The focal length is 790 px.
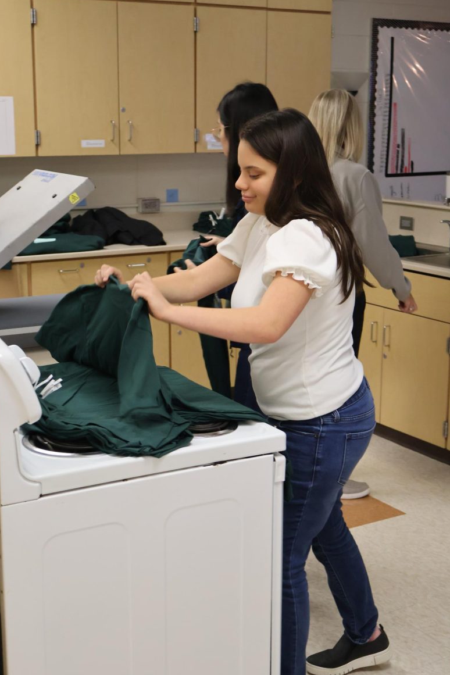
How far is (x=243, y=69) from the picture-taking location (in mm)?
4648

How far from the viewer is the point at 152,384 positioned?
150 cm

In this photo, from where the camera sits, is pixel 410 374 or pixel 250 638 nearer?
pixel 250 638

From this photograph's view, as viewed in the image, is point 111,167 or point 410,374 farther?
point 111,167

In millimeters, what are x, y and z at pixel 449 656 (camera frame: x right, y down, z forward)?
(658, 933, 2324)

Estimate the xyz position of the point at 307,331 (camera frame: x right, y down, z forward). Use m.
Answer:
(0.18, -0.01, 1.68)

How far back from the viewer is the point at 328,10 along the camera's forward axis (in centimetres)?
488

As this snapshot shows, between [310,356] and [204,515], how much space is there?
1.37 feet

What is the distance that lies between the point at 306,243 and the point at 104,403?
1.69 ft

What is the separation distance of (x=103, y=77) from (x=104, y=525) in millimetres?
3386

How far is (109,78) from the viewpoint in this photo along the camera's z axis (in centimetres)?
430

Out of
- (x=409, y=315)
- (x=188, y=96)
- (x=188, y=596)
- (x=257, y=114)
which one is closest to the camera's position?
(x=188, y=596)

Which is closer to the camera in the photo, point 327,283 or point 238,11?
point 327,283

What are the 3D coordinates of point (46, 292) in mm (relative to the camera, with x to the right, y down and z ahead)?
(-922, -231, 4097)

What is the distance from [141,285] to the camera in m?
1.54

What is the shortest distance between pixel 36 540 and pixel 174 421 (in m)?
0.33

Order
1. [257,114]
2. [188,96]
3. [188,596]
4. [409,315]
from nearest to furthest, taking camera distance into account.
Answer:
[188,596] < [257,114] < [409,315] < [188,96]

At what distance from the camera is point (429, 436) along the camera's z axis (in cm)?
375

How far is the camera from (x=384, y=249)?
8.88ft

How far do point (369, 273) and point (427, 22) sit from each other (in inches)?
103

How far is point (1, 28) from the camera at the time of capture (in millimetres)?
3996

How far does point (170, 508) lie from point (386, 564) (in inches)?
62.6

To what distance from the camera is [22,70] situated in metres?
4.09
